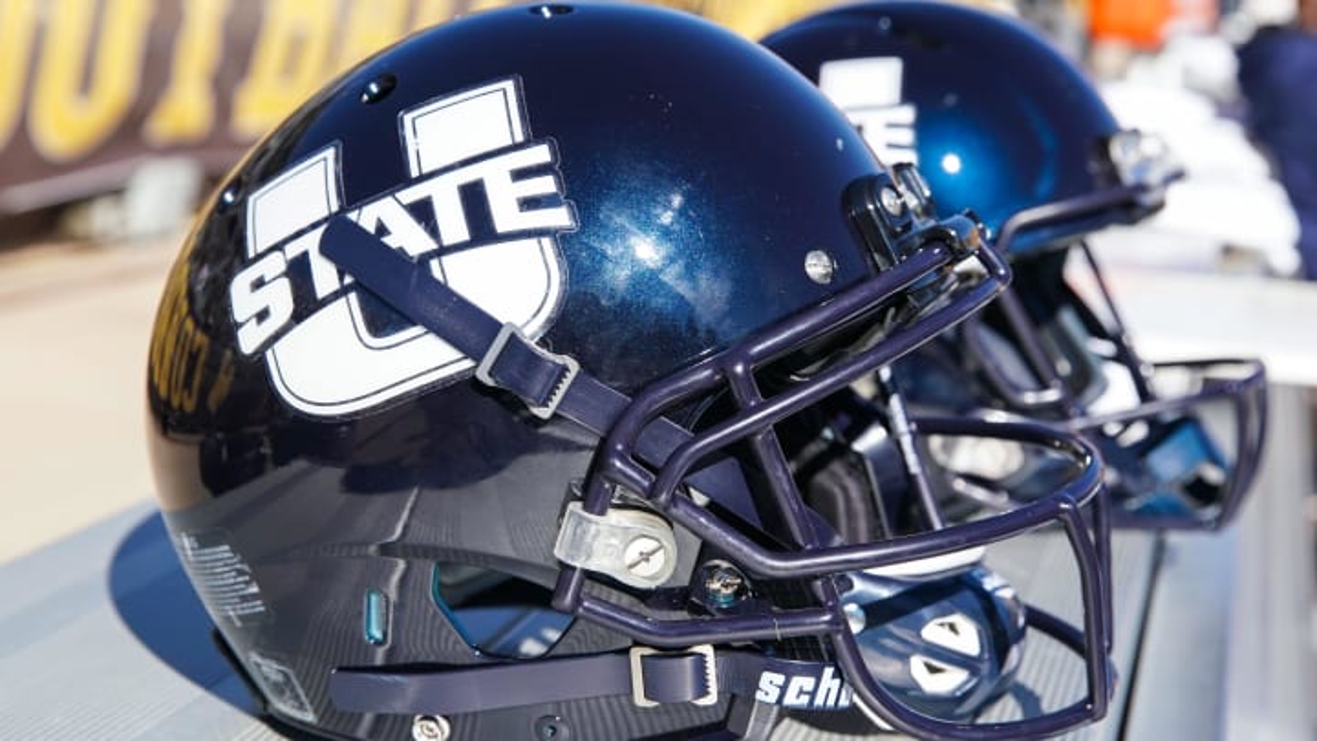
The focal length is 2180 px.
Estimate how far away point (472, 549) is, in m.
0.679
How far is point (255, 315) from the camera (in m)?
0.688
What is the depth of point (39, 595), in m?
0.870
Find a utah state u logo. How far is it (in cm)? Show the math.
Position in the image: (423, 218)
Edges: (247, 354), (551, 149)
Size in the image = √((551 − 247)² + (354 − 149)²) = 367 px
Real size ≈ 11.3 cm
Depth = focal length × real size ÷ size in the image = 2180 × 11.3 ÷ 367 = 67.1 cm
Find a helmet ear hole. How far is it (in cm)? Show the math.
Position in the image: (498, 612)
Edges: (434, 580), (558, 639)
Size in the image = √((558 − 434)² + (639 − 580)²) = 137 px
Real size ≈ 5.3 cm
Depth = focal length × real size ÷ size in the image = 2180 × 5.3 ÷ 137 = 84.3 cm
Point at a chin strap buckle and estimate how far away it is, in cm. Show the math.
Position in the image: (527, 370)
Edges: (489, 348), (566, 394)
Size in the image = √((566 − 489)² + (394 − 348)²) = 90 px
Real size ≈ 2.7 cm
Depth = focal length × real size ÷ size in the image = 2180 × 2.7 ÷ 90 = 65.4 cm
